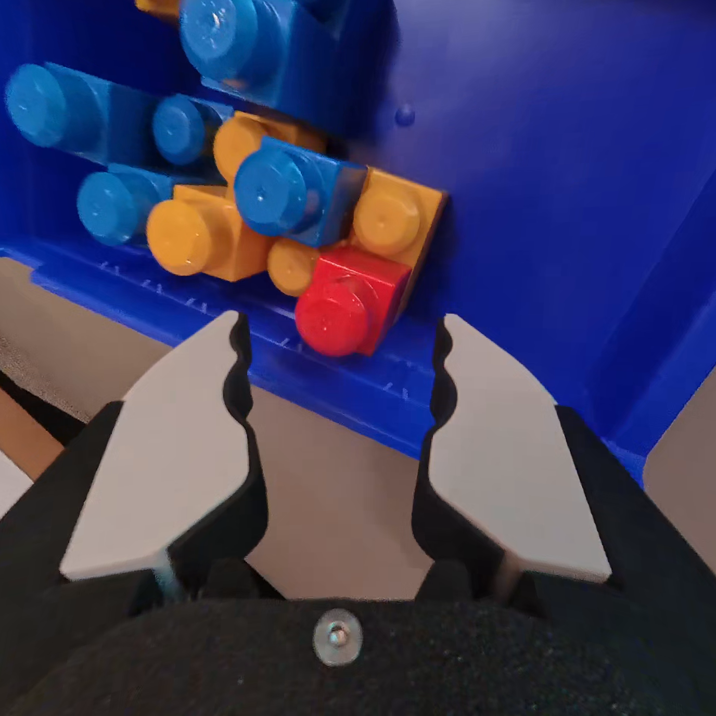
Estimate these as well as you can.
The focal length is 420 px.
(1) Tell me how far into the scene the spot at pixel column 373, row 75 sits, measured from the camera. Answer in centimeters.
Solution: 19.6
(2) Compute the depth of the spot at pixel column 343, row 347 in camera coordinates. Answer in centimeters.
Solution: 14.5
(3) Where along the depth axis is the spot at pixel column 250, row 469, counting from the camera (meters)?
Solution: 0.074
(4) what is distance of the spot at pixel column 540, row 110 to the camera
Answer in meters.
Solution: 0.184
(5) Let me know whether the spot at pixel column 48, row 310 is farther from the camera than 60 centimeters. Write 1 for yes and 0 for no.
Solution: 0
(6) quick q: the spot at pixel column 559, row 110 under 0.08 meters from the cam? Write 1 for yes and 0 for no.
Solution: 0
